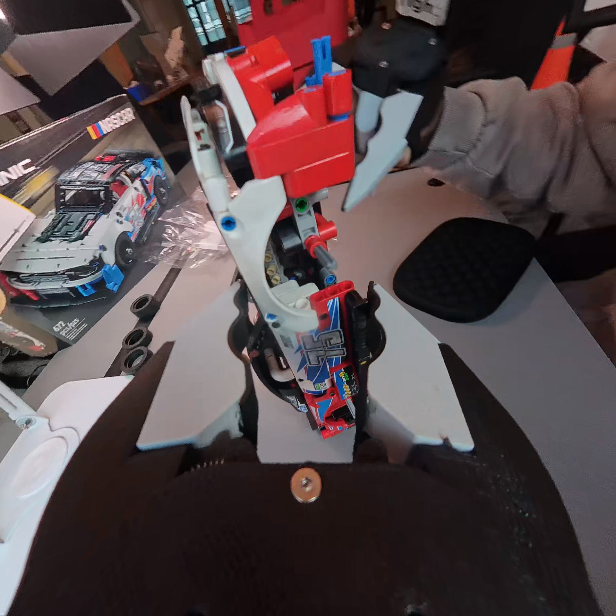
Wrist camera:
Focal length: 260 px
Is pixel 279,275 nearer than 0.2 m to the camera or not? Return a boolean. True
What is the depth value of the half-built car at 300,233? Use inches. Somewhere near 4.8 in.
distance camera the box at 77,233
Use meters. Roughly 0.437 m.
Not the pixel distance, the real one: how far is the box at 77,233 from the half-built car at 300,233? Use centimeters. I'd say 50.7 cm.
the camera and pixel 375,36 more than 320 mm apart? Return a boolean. False
